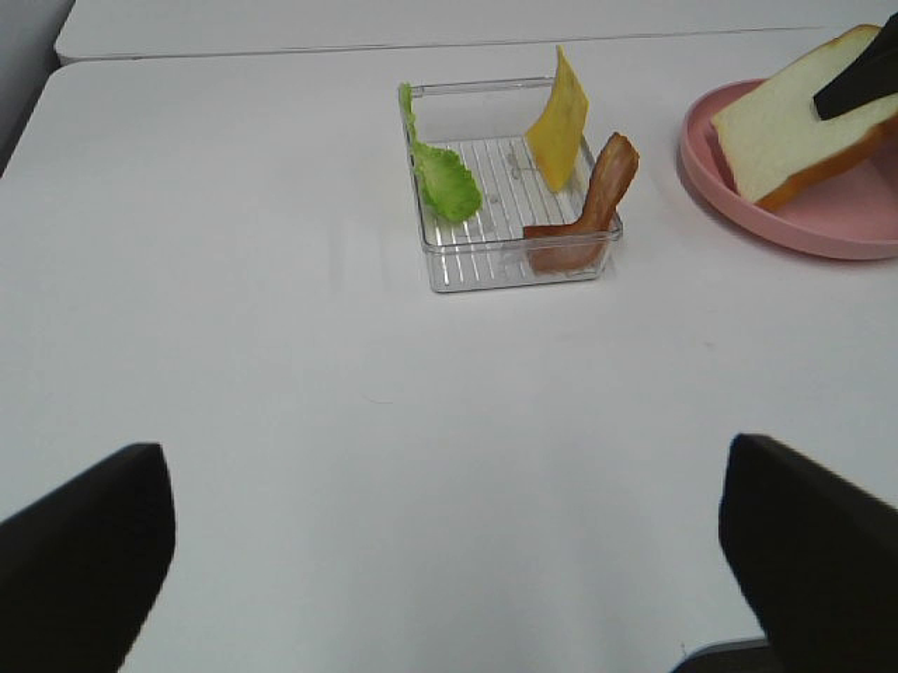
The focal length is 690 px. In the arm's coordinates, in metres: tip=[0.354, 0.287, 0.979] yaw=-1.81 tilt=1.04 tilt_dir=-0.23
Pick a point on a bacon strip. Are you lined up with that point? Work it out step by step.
Bacon strip: at (615, 167)
Where the gripper would land, going straight down: below the image
Error right in the image: about 0.115 m
Error up in the image: about 0.310 m
Image right, in the arm's axes = (cos(yaw), sin(yaw)) = (cos(-1.81), sin(-1.81)) = (-0.237, -0.972)
Image up, in the arm's axes = (-sin(yaw), cos(yaw)) = (0.972, -0.237)
Move = error right * image right + error up * image up = 0.115 * (-0.237, -0.972) + 0.310 * (0.972, -0.237) = (0.274, -0.185) m
Target = tip + move = (0.354, 0.287) + (0.274, -0.185) = (0.628, 0.102) m
Length of the move = sqrt(0.274^2 + (-0.185)^2) = 0.331 m
Lined up (within 0.02 m)? 0.331 >= 0.02, so no
